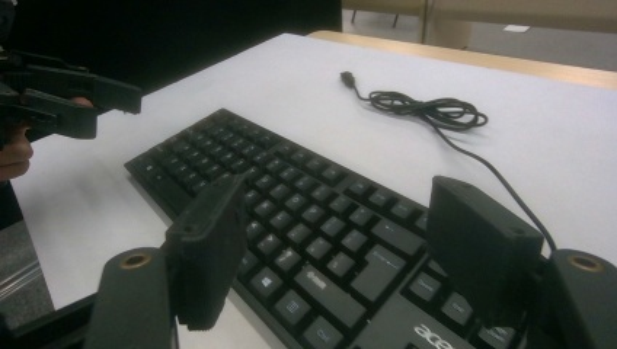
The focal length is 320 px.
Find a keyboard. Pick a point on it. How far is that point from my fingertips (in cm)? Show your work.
Where the fingertips would meet: at (332, 199), depth ~ 11.2 cm
Keyboard: at (341, 281), depth ~ 18.4 cm
Forward = object depth - fingertip depth = 18.4 - 11.2 = 7.2 cm
Right of the fingertips ~ 1.1 cm
Down from the fingertips ~ 5.3 cm
Distance = sqrt(forward**2 + right**2 + down**2) = sqrt(7.2**2 + 1.1**2 + 5.3**2) = 9.0 cm
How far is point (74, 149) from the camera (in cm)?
39.2
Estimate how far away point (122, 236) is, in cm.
26.7
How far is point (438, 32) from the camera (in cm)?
159.0
